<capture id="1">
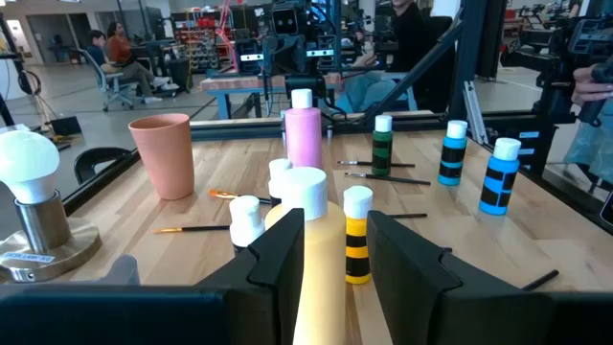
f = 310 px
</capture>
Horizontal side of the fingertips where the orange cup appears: left
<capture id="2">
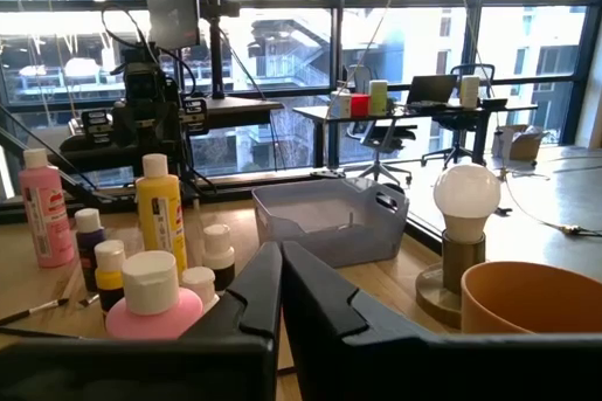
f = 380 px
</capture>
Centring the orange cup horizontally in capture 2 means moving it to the left.
